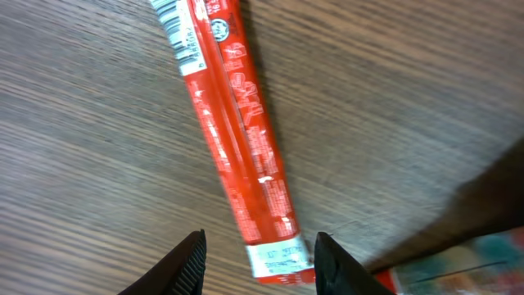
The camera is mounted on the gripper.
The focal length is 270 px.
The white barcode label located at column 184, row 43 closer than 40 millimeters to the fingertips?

no

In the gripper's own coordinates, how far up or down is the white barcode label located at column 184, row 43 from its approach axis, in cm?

6.5 up

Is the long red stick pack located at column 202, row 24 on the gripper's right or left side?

left

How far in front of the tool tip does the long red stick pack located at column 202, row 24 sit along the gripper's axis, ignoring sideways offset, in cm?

3.8

